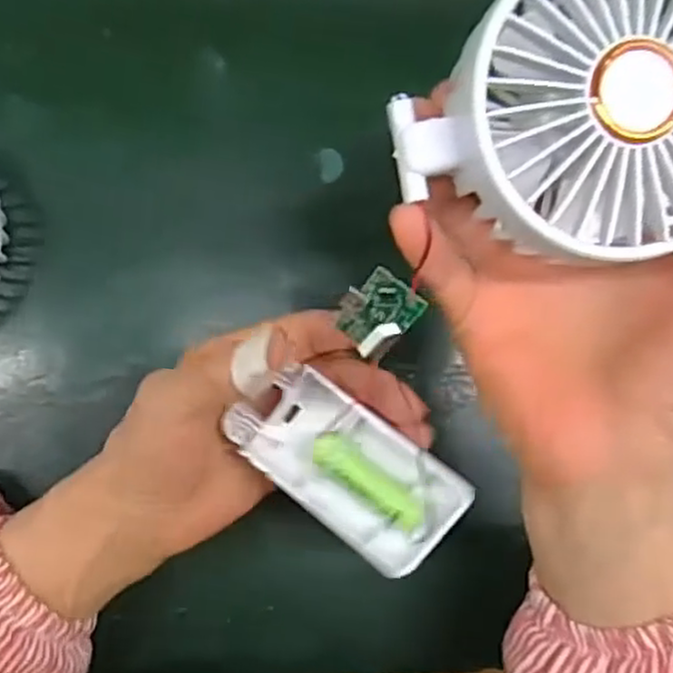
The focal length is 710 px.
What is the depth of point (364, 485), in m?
0.265
